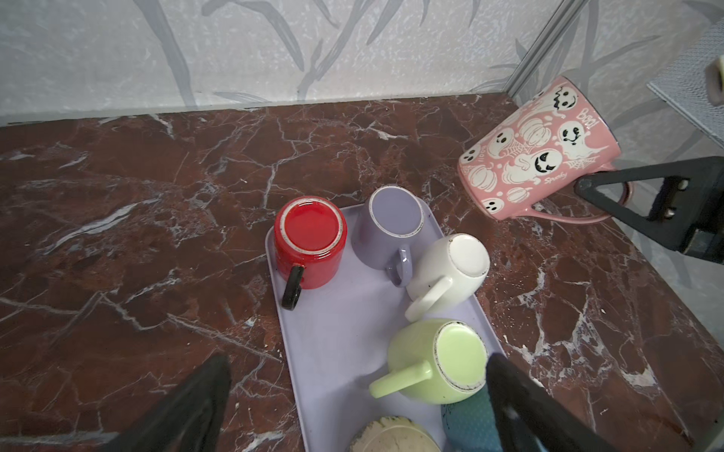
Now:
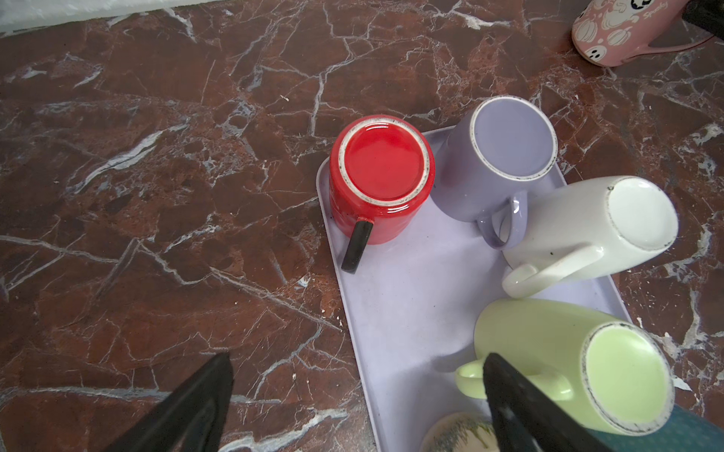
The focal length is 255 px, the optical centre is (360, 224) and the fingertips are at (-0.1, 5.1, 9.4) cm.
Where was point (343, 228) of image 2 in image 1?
[284, 275]
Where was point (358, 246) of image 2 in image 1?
[294, 286]
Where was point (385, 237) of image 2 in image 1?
[317, 282]
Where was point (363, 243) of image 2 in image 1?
[297, 283]
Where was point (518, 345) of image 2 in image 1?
[407, 351]
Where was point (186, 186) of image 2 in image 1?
[152, 247]
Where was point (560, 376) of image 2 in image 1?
[425, 361]
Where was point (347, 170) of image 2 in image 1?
[286, 231]
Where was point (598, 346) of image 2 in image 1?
[444, 337]
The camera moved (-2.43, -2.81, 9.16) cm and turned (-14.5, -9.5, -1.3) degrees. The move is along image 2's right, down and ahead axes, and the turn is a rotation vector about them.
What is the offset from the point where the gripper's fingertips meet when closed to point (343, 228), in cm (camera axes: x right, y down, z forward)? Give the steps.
Match in image 1: (284, 275)
Lens distortion: small, but non-square pixels can throw off triangulation
Depth ~ 24.9 cm
Right of the camera = (x - centre x) * depth / focal length = (343 - 360) * 24.9 / 255 = -1.7 cm
Down from the camera = (y - centre y) * depth / focal length = (228 - 224) * 24.9 / 255 = 0.4 cm
From the fingertips = (right, down, depth) - fingertips = (-1.7, 0.4, 24.9) - (-0.1, 5.1, 9.4) = (-1.6, -4.7, 15.5) cm
Would the fingertips close on that exact spot? no
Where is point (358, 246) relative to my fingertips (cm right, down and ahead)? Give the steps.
Match in image 1: (294, 286)
Lens distortion: small, but non-square pixels can throw off triangulation
Depth ~ 20.0 cm
Right of the camera = (x - centre x) * depth / focal length = (358 - 360) * 20.0 / 255 = -0.2 cm
Down from the camera = (y - centre y) * depth / focal length = (246 - 224) * 20.0 / 255 = 1.7 cm
From the fingertips = (right, down, depth) - fingertips = (-0.2, 1.7, 20.0) - (-0.1, 5.1, 9.4) = (-0.1, -3.4, 10.6) cm
Would the fingertips close on that exact spot? no
